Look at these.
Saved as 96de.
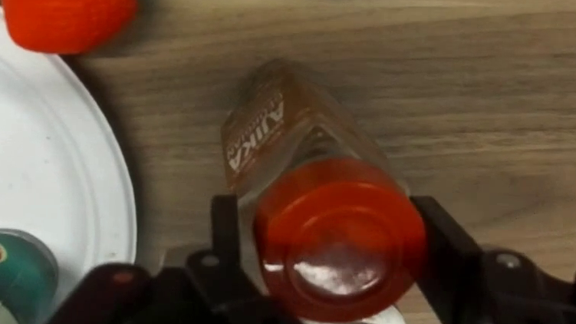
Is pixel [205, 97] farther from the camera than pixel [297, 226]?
yes
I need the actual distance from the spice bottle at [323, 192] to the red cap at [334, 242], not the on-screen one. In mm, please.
about 14 mm
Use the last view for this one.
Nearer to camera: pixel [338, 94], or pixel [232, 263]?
pixel [232, 263]
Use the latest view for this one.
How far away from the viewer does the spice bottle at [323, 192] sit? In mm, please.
about 142 mm
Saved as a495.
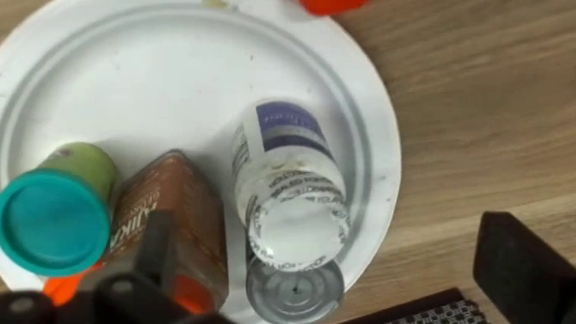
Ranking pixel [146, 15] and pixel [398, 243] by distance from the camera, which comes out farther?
pixel [398, 243]
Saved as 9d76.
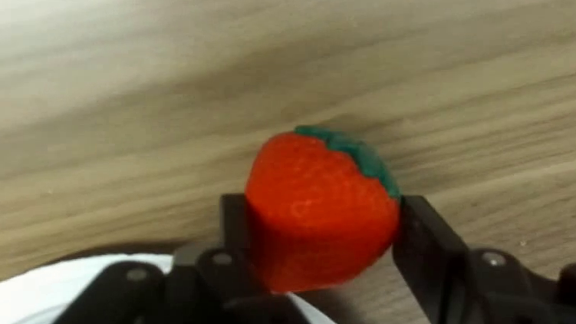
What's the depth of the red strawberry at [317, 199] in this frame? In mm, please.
about 151 mm
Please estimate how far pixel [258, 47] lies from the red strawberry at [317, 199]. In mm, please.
about 68 mm
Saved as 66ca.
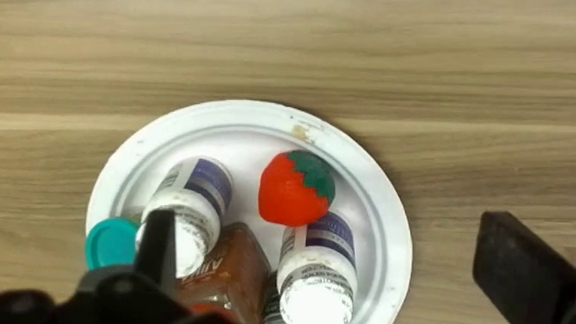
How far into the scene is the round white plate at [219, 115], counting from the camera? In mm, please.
about 357 mm
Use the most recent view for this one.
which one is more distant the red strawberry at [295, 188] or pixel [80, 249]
pixel [80, 249]
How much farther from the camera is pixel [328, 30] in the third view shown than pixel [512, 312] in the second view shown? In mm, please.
47 mm
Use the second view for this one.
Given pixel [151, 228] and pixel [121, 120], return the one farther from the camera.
pixel [121, 120]
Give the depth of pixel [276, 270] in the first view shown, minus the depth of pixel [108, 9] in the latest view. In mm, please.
-208 mm
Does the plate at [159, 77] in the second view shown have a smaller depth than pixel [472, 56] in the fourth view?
yes
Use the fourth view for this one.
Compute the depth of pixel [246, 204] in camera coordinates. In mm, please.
about 397 mm
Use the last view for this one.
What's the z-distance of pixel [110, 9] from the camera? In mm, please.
about 354 mm
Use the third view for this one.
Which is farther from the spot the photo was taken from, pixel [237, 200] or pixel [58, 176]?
pixel [58, 176]
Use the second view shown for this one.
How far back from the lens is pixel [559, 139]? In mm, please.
about 316 mm
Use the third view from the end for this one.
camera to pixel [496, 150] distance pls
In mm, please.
about 315 mm
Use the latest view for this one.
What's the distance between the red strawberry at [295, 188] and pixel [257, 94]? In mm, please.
about 70 mm
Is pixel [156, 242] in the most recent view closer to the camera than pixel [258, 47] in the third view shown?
yes
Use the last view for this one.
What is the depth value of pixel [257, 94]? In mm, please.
about 368 mm
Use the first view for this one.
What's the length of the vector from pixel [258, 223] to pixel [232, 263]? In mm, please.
about 27 mm
